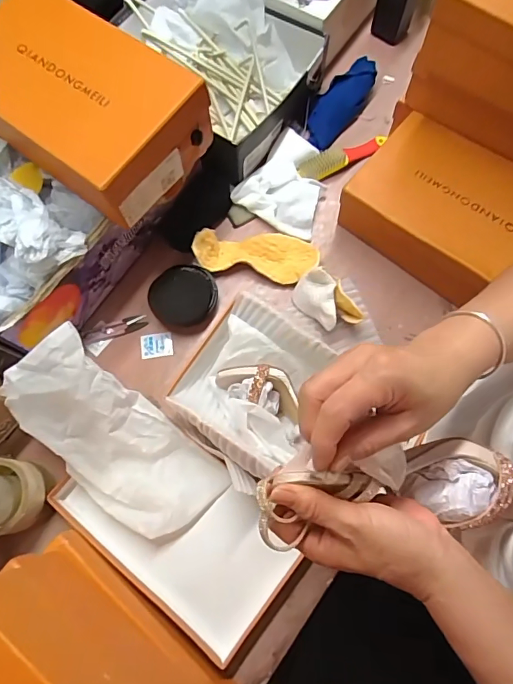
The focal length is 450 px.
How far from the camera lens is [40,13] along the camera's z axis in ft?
1.720

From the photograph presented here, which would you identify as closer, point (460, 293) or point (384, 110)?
point (460, 293)

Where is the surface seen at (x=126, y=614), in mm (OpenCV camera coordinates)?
(-138, 289, 473)

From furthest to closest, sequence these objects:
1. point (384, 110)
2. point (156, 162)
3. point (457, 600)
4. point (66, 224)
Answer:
1. point (384, 110)
2. point (66, 224)
3. point (156, 162)
4. point (457, 600)

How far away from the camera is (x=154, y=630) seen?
1.582ft

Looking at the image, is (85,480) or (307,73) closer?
(85,480)

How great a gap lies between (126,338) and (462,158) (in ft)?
1.770

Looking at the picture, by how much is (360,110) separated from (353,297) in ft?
1.103

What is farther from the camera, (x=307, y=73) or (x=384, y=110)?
(x=384, y=110)

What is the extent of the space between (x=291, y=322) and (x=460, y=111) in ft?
1.182

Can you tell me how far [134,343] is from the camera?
25.92 inches

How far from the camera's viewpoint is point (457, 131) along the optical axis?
0.625 metres

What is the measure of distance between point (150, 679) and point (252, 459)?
8.76 inches

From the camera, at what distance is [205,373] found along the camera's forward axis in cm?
58.3

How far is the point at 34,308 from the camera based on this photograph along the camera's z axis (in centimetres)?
53.0

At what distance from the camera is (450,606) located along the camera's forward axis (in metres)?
0.284

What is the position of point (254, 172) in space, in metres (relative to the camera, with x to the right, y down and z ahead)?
(-0.004, -0.267, 0.703)

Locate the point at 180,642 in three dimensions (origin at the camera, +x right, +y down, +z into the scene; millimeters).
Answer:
(-84, 332, 491)

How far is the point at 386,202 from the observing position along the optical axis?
0.602m

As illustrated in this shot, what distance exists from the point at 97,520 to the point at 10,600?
0.687 ft

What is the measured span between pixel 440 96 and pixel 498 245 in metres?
0.214

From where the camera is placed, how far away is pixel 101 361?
0.654 m

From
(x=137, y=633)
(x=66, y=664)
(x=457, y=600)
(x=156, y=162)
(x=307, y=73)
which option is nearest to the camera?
(x=457, y=600)
